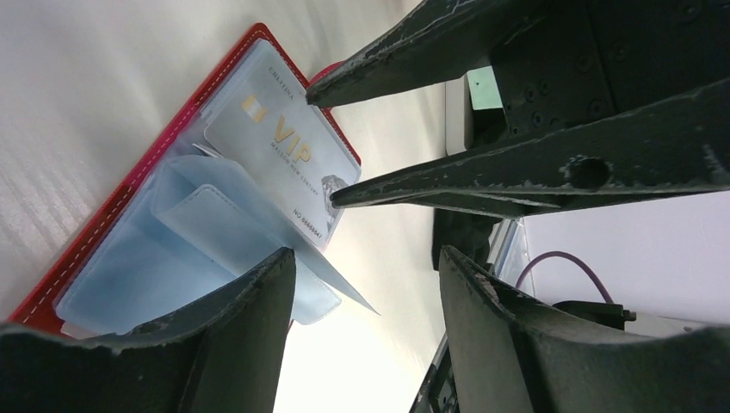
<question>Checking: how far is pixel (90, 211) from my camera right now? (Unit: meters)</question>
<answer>0.122 m</answer>
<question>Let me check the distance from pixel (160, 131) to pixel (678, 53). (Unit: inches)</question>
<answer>6.5 in</answer>
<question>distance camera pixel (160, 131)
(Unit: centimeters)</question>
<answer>14.2 cm</answer>
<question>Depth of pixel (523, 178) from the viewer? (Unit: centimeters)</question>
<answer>9.7 cm</answer>
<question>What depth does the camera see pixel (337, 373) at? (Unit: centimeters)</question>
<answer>23.0 cm</answer>
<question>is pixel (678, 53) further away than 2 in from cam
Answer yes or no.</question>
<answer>Yes</answer>
